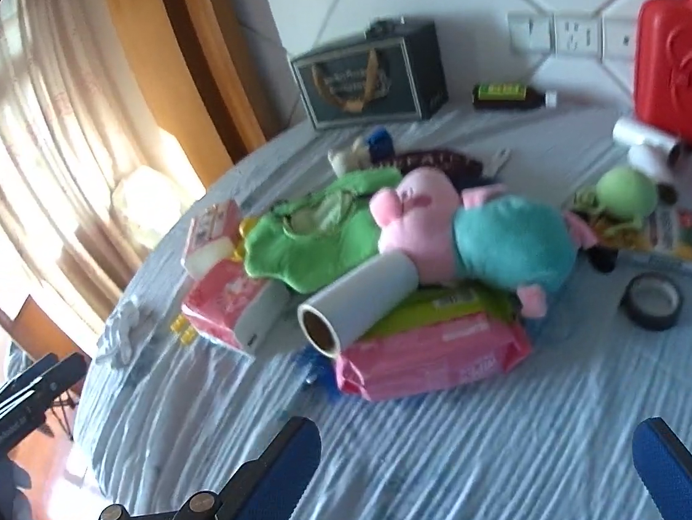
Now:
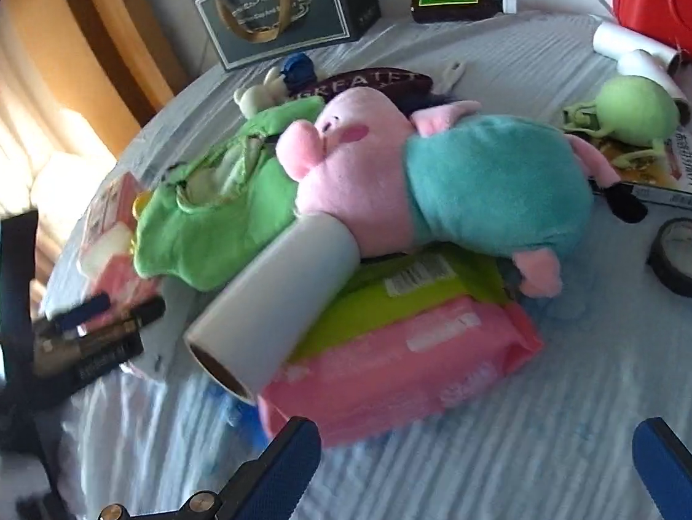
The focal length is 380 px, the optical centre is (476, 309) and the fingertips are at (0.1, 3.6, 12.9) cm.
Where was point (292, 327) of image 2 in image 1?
[370, 316]
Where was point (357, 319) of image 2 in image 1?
[412, 318]
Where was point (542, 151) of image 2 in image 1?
[540, 222]
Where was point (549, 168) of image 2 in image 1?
[543, 233]
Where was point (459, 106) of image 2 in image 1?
[492, 189]
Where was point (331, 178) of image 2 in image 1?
[405, 229]
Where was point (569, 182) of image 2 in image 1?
[557, 243]
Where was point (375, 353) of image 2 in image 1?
[420, 339]
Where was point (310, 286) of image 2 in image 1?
[383, 295]
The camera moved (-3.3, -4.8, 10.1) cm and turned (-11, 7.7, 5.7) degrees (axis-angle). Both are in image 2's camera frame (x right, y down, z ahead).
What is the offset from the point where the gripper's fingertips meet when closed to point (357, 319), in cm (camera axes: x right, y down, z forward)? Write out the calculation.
Same point in image 1: (412, 318)
Lens distortion: small
Corrected for the turn = (412, 318) rotated by (11, -7.7, -5.7) degrees = (354, 253)
Parallax in y = 253 - 319 = -66 px
Pixels from centre = 253 - 309 = -56 px
Depth = (focal length * move down - pixels from centre * move ahead) / parallax = (380 * (-4.8) - (-56) * 10.1) / (-66) = (-1824 - (-565.6)) / (-66) = -1258.4 / (-66) = 19.1 cm
Right of the camera ≈ -6.2 cm
Down from the camera ≈ 0.5 cm
From the fingertips = (right, down, depth) - fingertips = (-6.2, 0.5, 19.1) - (0.1, 3.6, 12.9) = (-6.3, -3.1, 6.2) cm
Between the fingers? no
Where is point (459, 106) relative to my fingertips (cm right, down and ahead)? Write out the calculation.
Same point in image 1: (492, 189)
Lens distortion: significant, but it mostly cancels in the depth
Corrected for the turn = (492, 189) rotated by (11, -7.7, -5.7) degrees = (423, 103)
Parallax in x = 423 - 459 = -36 px
Pixels from centre = 423 - 476 = -53 px
Depth = (focal length * move right - pixels from centre * move ahead) / parallax = (380 * (-3.3) - (-53) * 10.1) / (-36) = (-1254 - (-535.3)) / (-36) = -718.7 / (-36) = 20.0 cm
Right of the camera ≈ -1.0 cm
Down from the camera ≈ -11.9 cm
From the fingertips = (right, down, depth) - fingertips = (-1.0, -11.9, 20.0) - (0.1, 3.6, 12.9) = (-1.1, -15.5, 7.1) cm
Between the fingers? no
